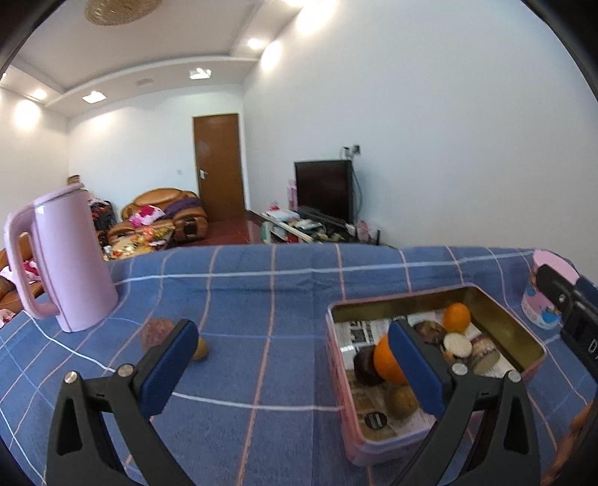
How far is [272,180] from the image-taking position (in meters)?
3.015

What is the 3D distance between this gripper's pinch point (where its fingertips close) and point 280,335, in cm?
13.0

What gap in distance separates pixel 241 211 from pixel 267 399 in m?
4.428

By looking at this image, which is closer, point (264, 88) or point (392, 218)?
point (392, 218)

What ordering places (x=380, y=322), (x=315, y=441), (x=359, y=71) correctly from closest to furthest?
1. (x=315, y=441)
2. (x=380, y=322)
3. (x=359, y=71)

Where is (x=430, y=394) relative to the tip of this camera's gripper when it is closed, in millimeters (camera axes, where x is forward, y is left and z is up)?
(-71, -49, -15)

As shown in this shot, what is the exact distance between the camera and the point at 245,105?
3.521 m

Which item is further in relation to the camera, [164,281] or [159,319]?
[164,281]

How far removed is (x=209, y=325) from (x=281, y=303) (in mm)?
95

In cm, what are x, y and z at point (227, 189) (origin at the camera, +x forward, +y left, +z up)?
(410.8, 124.4, 125.5)

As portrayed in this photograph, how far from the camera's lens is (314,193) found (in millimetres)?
1838

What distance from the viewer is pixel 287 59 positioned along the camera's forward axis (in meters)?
1.931

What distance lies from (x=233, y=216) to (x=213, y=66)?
9.438ft

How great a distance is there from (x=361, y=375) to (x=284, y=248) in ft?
0.661

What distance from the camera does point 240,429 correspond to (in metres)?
0.139

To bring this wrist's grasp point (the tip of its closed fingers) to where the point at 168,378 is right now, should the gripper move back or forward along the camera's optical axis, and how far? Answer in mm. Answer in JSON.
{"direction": "back", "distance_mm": 61}

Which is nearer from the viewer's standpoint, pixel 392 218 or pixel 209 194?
pixel 392 218

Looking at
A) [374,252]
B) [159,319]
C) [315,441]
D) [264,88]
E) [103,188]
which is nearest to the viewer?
[315,441]

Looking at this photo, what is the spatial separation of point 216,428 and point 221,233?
3502mm

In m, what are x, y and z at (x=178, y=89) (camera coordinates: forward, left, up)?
(3.025, 2.134, 3.108)

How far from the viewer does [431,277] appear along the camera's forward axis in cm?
26.8

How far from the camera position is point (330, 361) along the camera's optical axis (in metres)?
0.192

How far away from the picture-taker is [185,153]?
11.593 ft

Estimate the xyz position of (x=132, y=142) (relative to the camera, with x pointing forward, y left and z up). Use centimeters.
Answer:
(297.3, 284.9, 202.6)

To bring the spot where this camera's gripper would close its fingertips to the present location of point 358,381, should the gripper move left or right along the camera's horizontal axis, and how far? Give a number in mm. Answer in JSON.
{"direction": "right", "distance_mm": 60}

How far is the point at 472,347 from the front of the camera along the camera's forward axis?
0.505 ft

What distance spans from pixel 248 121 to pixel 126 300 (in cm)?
403.3
